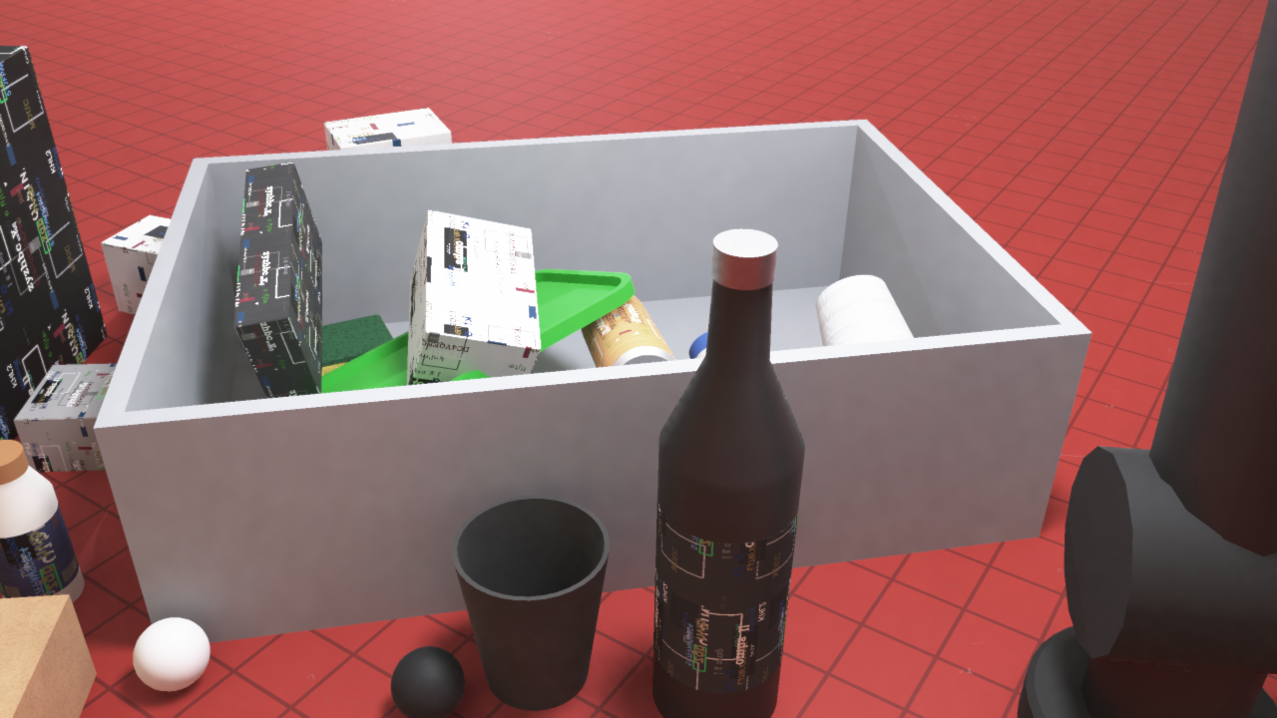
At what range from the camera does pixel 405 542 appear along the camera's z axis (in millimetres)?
701

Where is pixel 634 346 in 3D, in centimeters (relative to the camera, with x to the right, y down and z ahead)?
(-0.3, -0.8, 76.7)

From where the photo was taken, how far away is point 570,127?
150.8cm

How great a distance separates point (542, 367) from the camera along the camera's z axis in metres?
0.989

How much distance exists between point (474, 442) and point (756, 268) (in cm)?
23.5

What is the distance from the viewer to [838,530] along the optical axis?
76.7 centimetres

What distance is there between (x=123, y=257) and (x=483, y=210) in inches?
13.21

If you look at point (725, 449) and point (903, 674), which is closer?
point (725, 449)

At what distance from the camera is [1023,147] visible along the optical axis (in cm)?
146.5

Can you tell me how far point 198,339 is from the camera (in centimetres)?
83.9

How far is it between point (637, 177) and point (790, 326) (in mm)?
200

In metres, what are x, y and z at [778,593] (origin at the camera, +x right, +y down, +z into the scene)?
(0.076, 0.127, 0.608)

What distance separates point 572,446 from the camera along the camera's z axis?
68.6cm

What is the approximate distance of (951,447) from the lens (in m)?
0.747

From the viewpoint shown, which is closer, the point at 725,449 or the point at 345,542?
the point at 725,449

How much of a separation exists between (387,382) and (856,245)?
477mm

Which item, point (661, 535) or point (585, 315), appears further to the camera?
point (585, 315)

